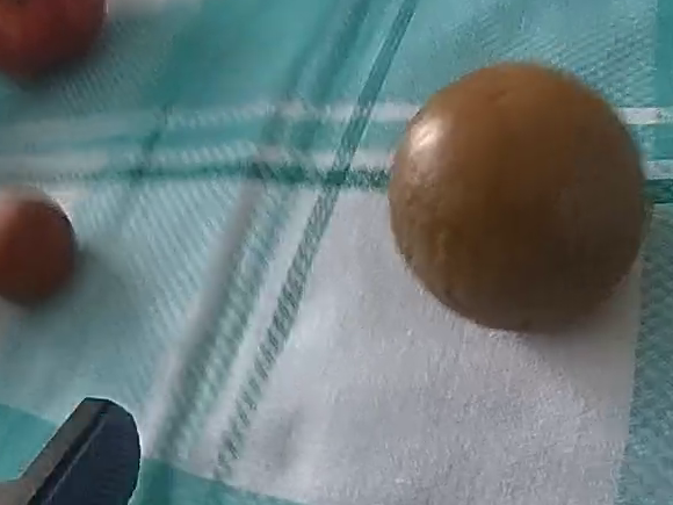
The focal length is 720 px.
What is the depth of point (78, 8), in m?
0.253
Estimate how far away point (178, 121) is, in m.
0.216
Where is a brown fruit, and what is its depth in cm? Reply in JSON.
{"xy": [518, 178], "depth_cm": 11.3}
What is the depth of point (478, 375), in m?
0.134
